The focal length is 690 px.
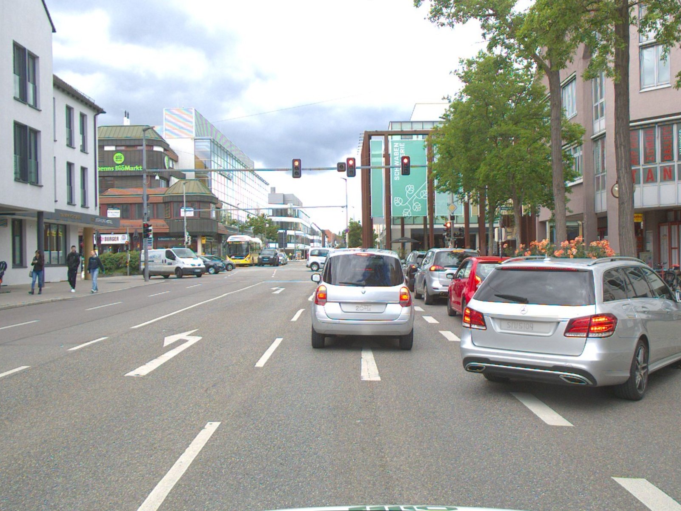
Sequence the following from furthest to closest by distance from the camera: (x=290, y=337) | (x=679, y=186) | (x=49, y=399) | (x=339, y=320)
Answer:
(x=679, y=186), (x=290, y=337), (x=339, y=320), (x=49, y=399)

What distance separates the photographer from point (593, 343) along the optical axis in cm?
671

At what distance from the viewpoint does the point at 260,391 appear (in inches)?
295

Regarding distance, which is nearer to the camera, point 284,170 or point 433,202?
point 284,170

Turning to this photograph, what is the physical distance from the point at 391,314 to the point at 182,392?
13.4ft

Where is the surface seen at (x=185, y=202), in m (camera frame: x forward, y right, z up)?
(69.12, -15.44, 5.03)

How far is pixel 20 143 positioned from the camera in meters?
29.8

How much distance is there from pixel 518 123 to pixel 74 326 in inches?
777

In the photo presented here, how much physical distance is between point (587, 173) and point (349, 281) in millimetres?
28801

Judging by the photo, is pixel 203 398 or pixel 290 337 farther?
pixel 290 337

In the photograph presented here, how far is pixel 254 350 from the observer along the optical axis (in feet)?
35.2

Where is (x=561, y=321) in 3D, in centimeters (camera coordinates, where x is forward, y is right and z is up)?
(687, 223, -64)

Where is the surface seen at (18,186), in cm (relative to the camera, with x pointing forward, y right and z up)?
(2894, -1331, 272)

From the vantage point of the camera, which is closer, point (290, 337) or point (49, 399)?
point (49, 399)

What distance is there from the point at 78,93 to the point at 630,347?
43319 mm

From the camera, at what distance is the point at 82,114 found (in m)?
42.8

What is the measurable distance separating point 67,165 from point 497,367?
3803 centimetres

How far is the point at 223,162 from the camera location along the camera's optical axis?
3901 cm

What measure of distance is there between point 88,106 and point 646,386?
42.0 meters

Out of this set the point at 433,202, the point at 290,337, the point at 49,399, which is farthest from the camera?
the point at 433,202

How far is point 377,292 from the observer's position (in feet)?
35.0

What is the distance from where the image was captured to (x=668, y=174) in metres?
31.4

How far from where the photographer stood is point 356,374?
8688mm
